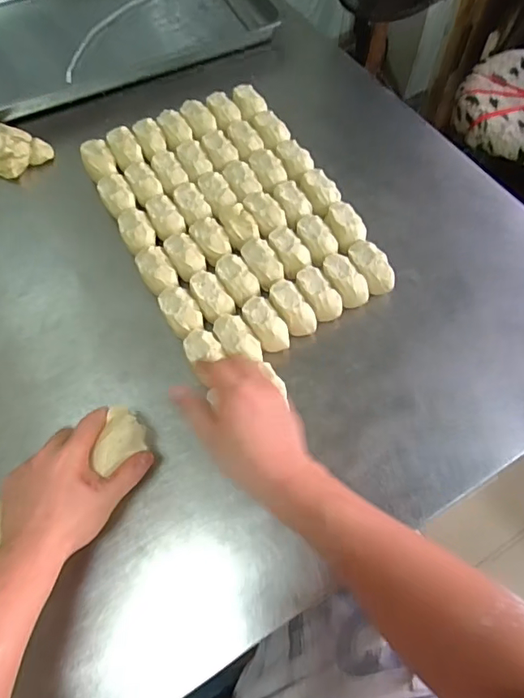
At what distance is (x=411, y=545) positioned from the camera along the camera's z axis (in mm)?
384

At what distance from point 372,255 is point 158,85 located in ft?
1.69

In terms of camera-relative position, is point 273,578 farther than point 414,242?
No

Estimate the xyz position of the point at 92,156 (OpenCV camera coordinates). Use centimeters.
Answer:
(-25.2, -28.7, 72.7)

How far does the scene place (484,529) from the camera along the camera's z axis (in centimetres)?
103.1

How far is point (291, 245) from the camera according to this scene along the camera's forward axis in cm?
63.4

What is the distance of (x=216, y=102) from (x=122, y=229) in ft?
0.87

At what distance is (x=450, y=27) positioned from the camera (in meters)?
1.30

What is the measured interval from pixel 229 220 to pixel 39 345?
30.4 centimetres

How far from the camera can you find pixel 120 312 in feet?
2.11

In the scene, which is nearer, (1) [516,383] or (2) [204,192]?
(1) [516,383]

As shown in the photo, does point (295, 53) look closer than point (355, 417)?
No

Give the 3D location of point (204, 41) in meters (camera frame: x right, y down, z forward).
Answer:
(-0.102, -0.548, 0.877)

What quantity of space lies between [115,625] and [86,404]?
24.6cm

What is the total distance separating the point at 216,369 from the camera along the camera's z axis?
0.46 meters

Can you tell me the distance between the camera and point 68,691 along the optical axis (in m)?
0.45

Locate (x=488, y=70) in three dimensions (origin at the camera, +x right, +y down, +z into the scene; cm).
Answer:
(49.0, -60.3, 107.0)

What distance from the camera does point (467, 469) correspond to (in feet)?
1.80

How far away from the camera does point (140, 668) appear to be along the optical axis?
1.537 ft

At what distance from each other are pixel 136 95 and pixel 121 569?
2.431ft

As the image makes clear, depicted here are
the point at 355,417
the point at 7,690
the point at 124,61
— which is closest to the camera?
the point at 7,690

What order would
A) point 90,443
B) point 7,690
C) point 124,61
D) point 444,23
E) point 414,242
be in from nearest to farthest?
1. point 7,690
2. point 90,443
3. point 414,242
4. point 124,61
5. point 444,23

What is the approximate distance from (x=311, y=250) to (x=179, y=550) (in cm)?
39.4
